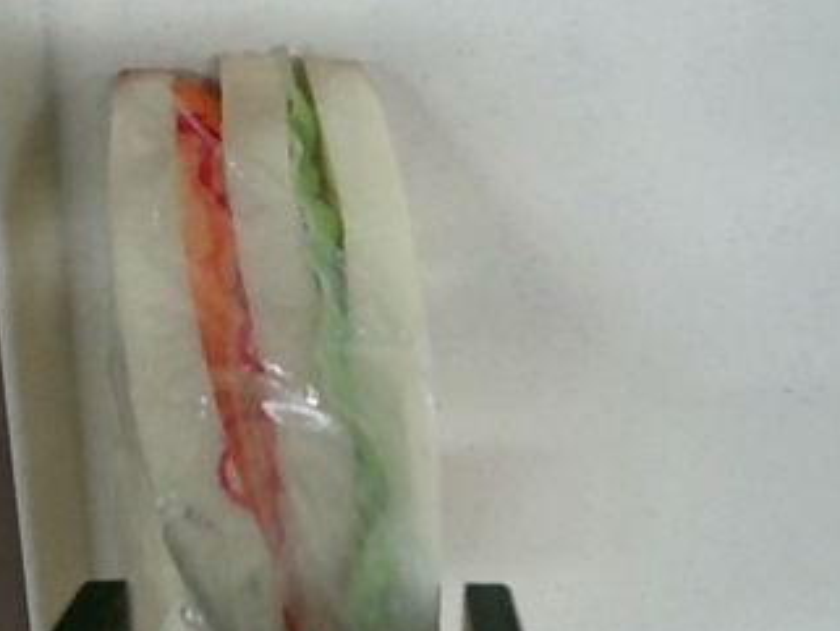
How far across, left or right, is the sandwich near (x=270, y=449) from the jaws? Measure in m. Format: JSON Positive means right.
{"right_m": -0.003}
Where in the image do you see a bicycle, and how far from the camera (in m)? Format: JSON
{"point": null, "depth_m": null}
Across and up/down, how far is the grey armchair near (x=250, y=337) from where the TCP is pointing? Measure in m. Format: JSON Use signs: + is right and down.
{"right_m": null, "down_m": null}
